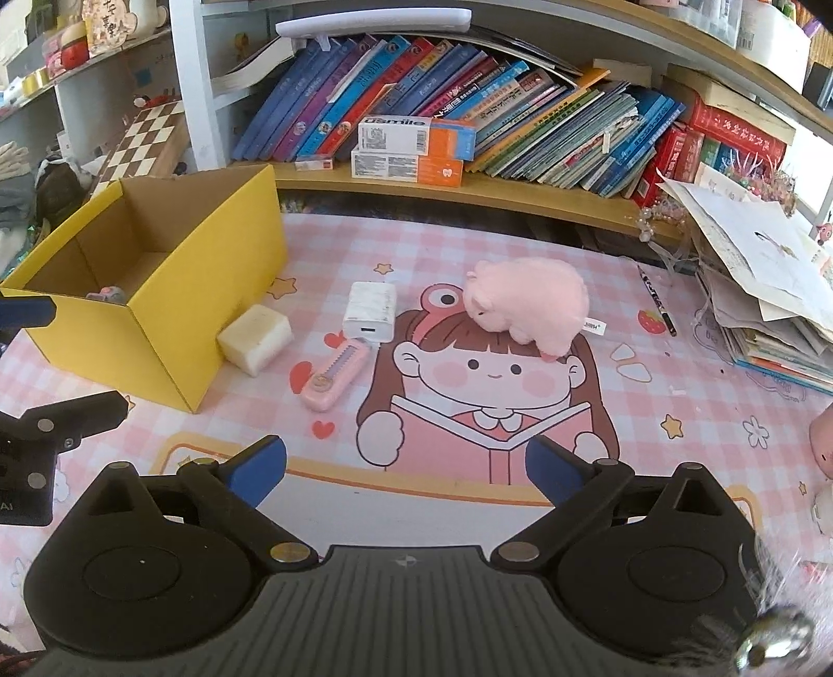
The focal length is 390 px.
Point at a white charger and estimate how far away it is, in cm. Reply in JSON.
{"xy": [371, 311], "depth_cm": 32.5}
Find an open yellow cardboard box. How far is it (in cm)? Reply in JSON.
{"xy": [207, 291], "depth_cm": 27.6}
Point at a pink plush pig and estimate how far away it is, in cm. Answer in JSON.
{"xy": [526, 305], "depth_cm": 30.0}
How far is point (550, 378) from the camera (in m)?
0.315
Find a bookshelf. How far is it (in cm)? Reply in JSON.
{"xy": [520, 188], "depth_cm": 47.8}
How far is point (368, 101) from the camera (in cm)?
44.8
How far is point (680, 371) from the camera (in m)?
0.320
